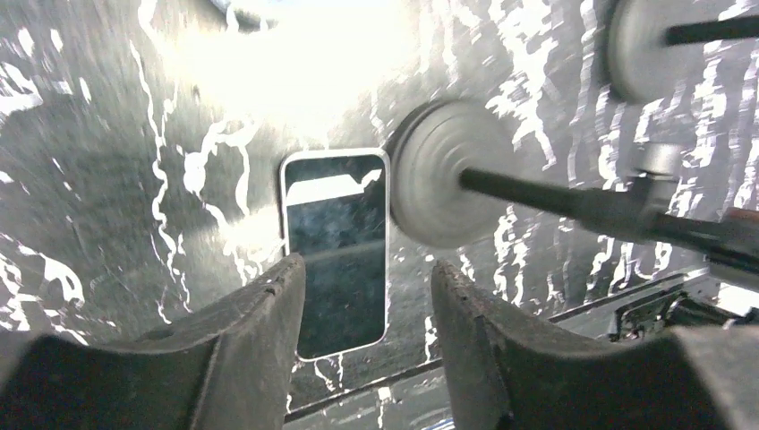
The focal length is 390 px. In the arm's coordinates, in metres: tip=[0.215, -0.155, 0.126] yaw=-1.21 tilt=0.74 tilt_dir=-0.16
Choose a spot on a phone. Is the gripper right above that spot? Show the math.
Phone: at (333, 181)
Spot straight below the gripper: (296, 207)
Gap right in the picture ~ 0.025 m
Gap up in the picture ~ 0.015 m
Picture right, in the arm's axes = (cos(yaw), sin(yaw)) = (cos(-1.21), sin(-1.21)) = (0.353, -0.936)
Picture up, in the arm's axes = (-sin(yaw), cos(yaw)) = (0.936, 0.353)
Move = gap right * picture right + gap up * picture up = 0.025 * (0.353, -0.936) + 0.015 * (0.936, 0.353) = (0.023, -0.018) m
Target = tip + move = (0.215, -0.155) + (0.023, -0.018) = (0.238, -0.173) m
Length of the move = sqrt(0.023**2 + (-0.018)**2) = 0.029 m
Lined up (within 0.02 m)? 0.029 >= 0.02, so no
